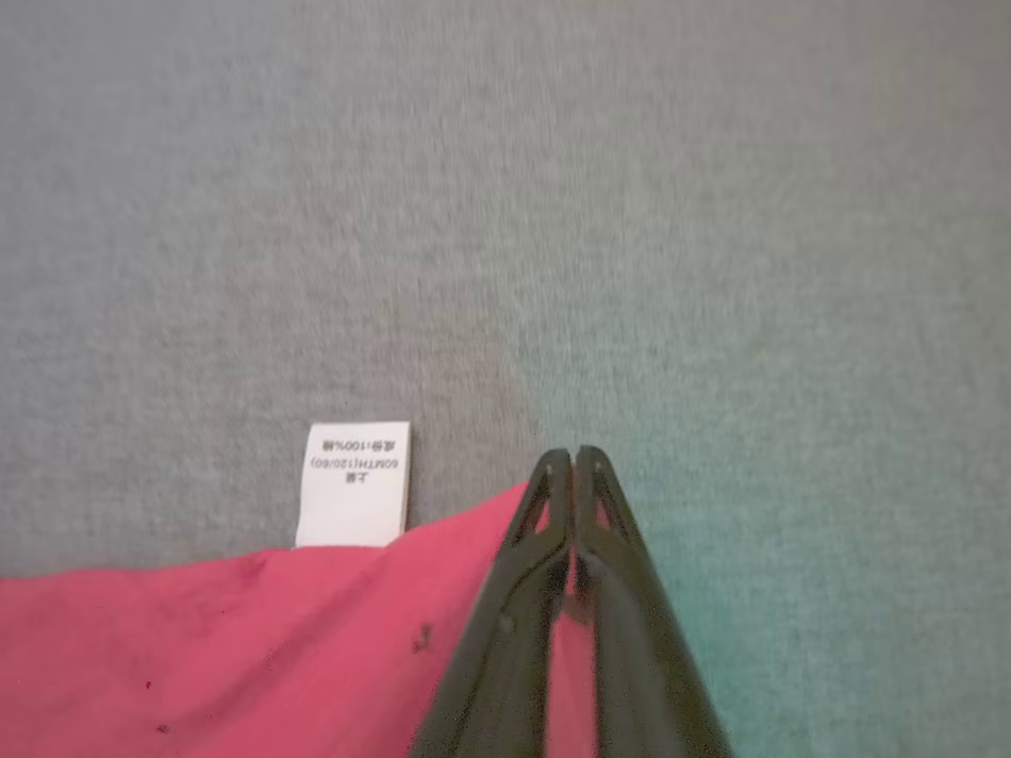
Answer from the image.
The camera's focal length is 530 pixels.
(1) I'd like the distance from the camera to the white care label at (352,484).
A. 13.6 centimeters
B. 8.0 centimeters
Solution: A
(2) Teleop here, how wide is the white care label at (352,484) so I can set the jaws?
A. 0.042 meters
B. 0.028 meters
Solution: B
